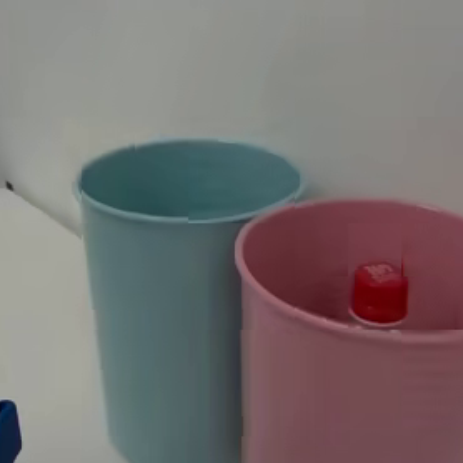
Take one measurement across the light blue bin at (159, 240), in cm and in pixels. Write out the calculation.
Real span ~ 25.7 cm
Edges: (129, 460), (199, 140)
Span in the image = sqrt((199 - 129)**2 + (460 - 140)**2) = 328 px
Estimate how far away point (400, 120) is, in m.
0.443
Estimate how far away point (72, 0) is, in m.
0.716
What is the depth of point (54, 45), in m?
0.773
